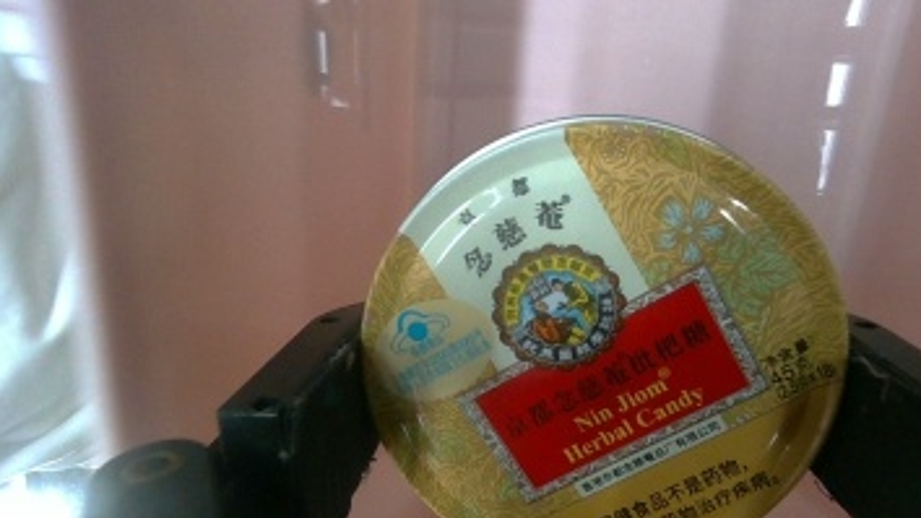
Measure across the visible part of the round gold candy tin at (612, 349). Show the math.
Physical size: about 6.7 cm
Edges: (393, 240), (814, 450)
Size in pixels = sqrt((814 - 393)^2 + (450 - 240)^2) = 470 px
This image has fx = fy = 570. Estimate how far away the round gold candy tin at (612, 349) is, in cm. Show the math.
Distance = focal length * physical size / size in pixels = 570 * 6.7 / 470 = 8.1 cm
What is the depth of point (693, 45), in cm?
17.1
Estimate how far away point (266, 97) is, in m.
0.189
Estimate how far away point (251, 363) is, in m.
0.222
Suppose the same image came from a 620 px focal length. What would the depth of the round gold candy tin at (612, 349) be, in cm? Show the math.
Distance = focal length * physical size / size in pixels = 620 * 6.7 / 470 = 8.8 cm
